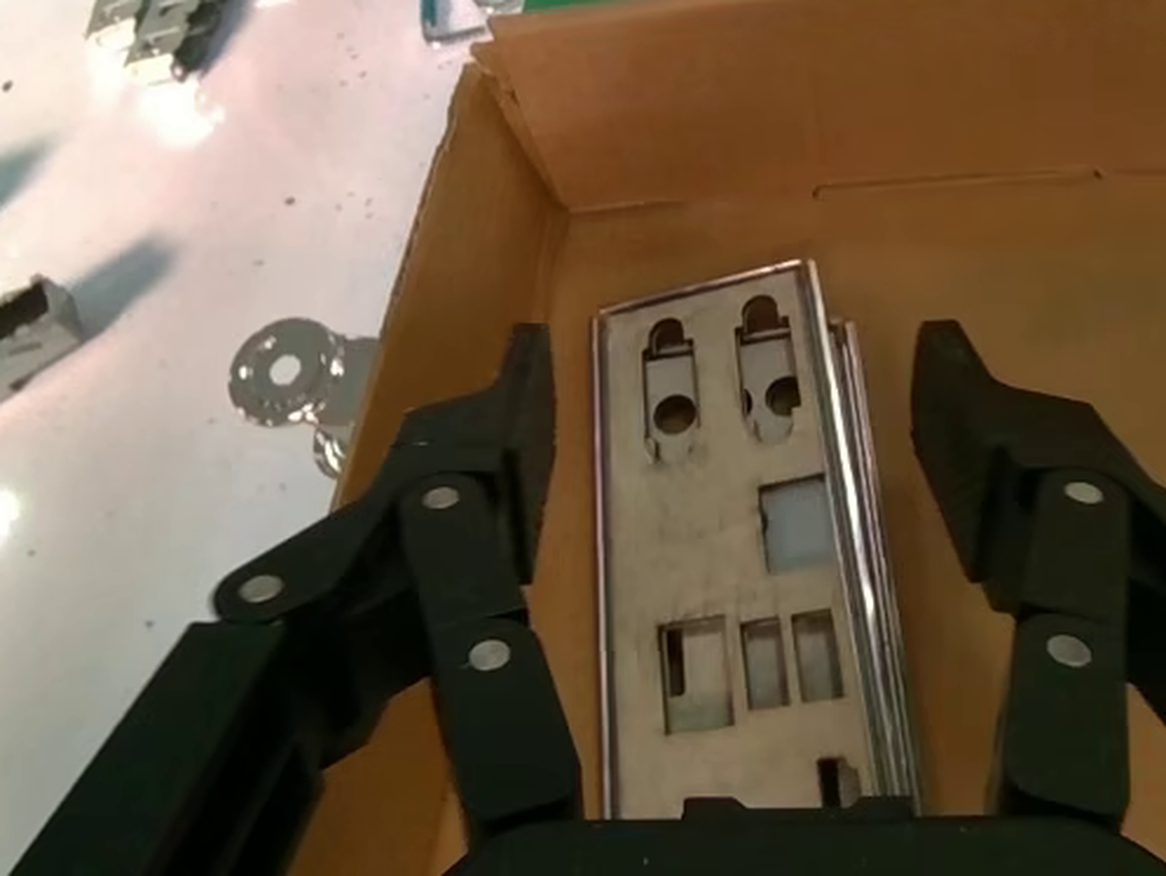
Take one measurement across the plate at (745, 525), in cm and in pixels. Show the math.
True size ≈ 5.1 cm
Edges: (601, 542), (881, 535)
Apparent size = √((881 − 601)² + (542 − 535)²) = 280 px
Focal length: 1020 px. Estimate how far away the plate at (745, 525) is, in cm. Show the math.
Distance from the camera = focal length × true size / apparent size = 1020 × 5.1 / 280 = 18.6 cm
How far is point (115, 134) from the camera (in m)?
0.485
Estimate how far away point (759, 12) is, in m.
0.193
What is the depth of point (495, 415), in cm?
14.2
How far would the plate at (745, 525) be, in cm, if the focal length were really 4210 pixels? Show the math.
Distance from the camera = focal length × true size / apparent size = 4210 × 5.1 / 280 = 76.7 cm
